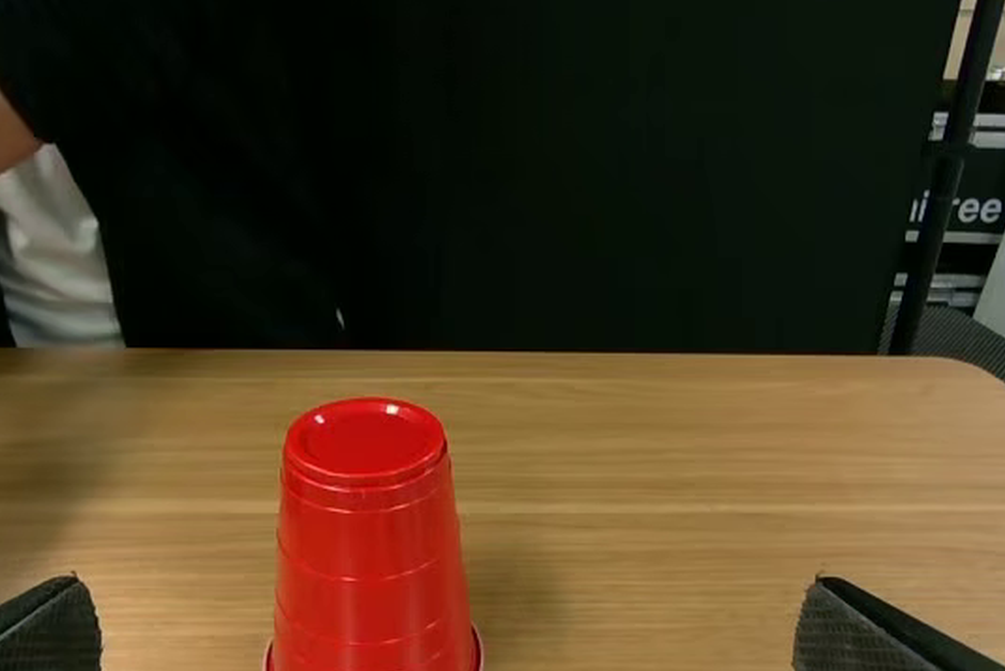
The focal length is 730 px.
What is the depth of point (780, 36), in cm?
83.7
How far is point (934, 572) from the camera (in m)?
0.382
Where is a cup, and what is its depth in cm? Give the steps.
Position in the image: (372, 666)
Edges: (278, 574), (463, 574)
Size in pixels = 463 - 278 = 185 px
Physical size ≈ 7.3 cm
Depth = focal length · physical size / size in pixels = 730 · 7.3 / 185 = 28.8 cm
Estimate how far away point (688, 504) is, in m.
0.438
